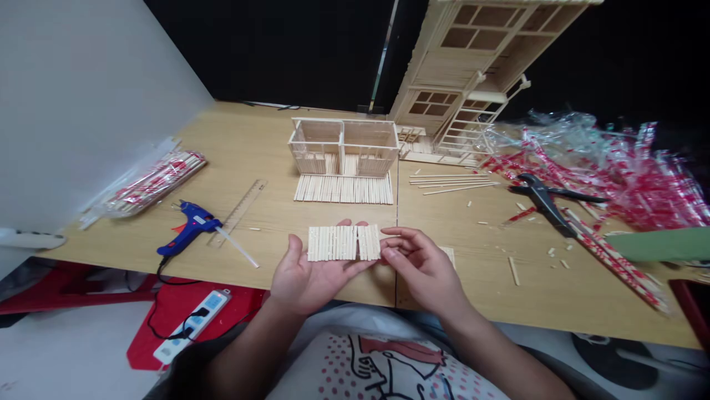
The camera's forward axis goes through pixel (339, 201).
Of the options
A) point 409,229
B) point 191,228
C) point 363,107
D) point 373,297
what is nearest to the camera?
point 409,229

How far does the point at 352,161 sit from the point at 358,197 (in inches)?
4.90

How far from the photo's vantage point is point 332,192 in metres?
0.39

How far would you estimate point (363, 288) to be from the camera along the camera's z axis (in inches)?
11.33

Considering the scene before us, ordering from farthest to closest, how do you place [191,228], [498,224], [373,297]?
1. [498,224]
2. [191,228]
3. [373,297]

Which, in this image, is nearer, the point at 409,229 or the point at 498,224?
the point at 409,229

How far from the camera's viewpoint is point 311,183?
15.75 inches

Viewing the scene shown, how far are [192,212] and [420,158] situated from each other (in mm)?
535

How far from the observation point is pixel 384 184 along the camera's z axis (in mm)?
402

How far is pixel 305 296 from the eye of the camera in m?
0.22

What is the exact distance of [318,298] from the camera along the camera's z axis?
0.725 feet

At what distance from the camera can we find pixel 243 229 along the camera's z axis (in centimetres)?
34.6

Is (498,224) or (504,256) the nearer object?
(504,256)

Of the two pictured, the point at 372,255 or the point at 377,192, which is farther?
the point at 377,192

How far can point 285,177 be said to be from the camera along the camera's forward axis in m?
0.41

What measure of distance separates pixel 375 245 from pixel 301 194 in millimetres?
222

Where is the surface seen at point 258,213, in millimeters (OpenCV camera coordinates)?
(-168, 32, 365)

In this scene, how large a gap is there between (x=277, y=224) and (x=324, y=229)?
145mm

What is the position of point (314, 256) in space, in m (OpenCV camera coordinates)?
(-0.034, 0.097, 0.237)

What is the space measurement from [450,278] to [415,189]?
26.5 cm

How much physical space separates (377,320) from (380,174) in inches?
14.57

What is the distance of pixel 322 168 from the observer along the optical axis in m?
0.38

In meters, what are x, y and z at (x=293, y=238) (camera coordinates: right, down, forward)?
(-0.064, 0.067, 0.244)
